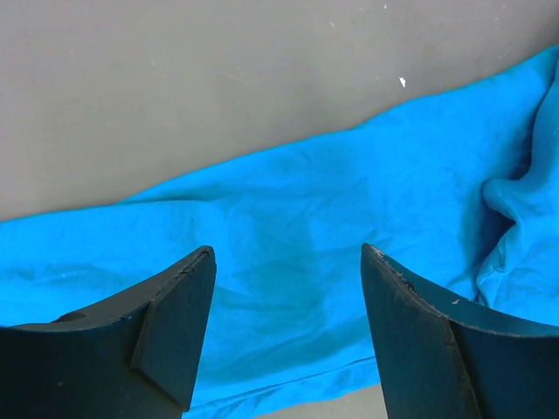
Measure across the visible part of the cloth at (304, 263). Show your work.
Actual size ~ 15.2 cm
Endpoints: (268, 150), (345, 392)
Size in the image = sqrt((345 - 268)**2 + (392 - 150)**2) = 254 px
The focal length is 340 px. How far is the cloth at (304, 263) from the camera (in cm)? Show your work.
Distance from the camera = focal length * actual size / size in the image = 340 * 15.2 / 254 = 20.3 cm
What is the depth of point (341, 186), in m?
0.20
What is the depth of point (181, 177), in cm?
20.6
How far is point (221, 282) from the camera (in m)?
0.20
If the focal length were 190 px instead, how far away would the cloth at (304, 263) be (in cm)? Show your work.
Distance from the camera = focal length * actual size / size in the image = 190 * 15.2 / 254 = 11.4 cm
